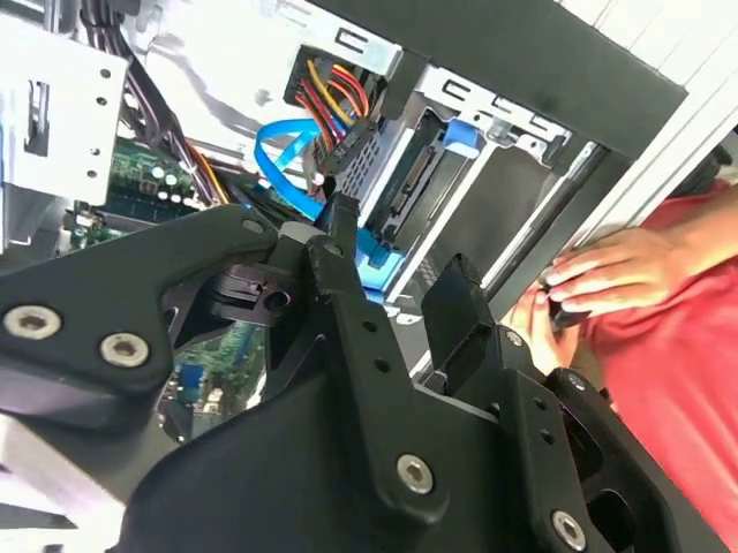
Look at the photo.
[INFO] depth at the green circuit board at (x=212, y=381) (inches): 19.1
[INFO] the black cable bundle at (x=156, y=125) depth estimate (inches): 8.5
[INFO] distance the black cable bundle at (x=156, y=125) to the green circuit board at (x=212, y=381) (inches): 13.2
